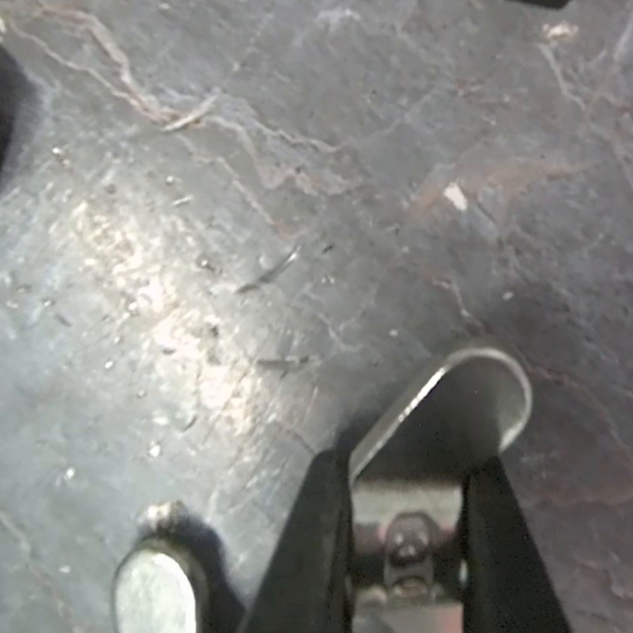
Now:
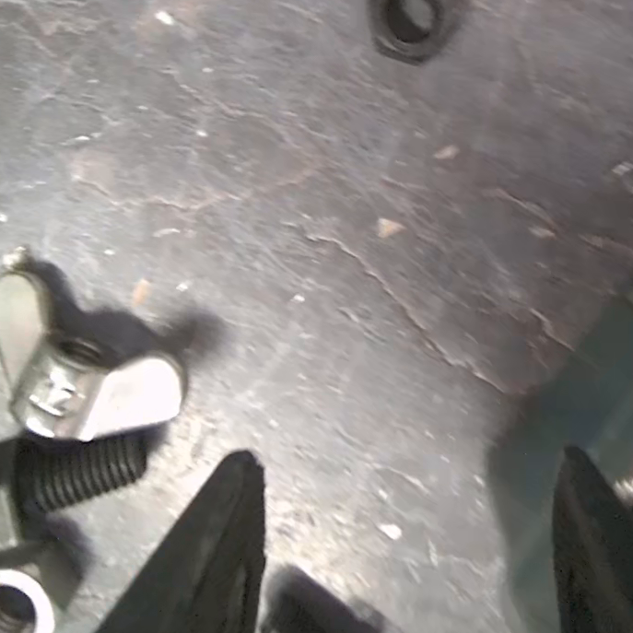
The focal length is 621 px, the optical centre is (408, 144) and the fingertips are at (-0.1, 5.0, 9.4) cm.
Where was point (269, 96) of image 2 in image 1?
[599, 358]
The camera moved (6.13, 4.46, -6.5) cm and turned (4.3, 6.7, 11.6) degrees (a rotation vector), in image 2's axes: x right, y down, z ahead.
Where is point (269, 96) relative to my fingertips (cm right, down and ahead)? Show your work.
In image 1: (599, 358)
Lens distortion: small
Corrected for the turn = (599, 358) rotated by (-4.3, -6.7, -11.6) degrees = (569, 368)
Disparity in x = 569 - 269 = 300 px
Pixels from centre = 569 - 408 = 161 px
Depth = (focal length * move right - pixels from centre * move ahead) / disparity = (621 * 6.13 - 161 * (-6.5)) / 300 = (3806.73 - (-1046.5)) / 300 = 4853.23 / 300 = 16.2 cm
Right of the camera = (x - centre x) * depth / focal length = (269 - 408) * 16.2 / 621 = -3.6 cm
Down from the camera = (y - centre y) * depth / focal length = (96 - 144) * 16.2 / 621 = -1.3 cm
Offset = (right, down, depth) - fingertips = (-3.6, -1.3, 16.2) - (-0.1, 5.0, 9.4) = (-3.5, -6.3, 6.8) cm
Between the fingers? no
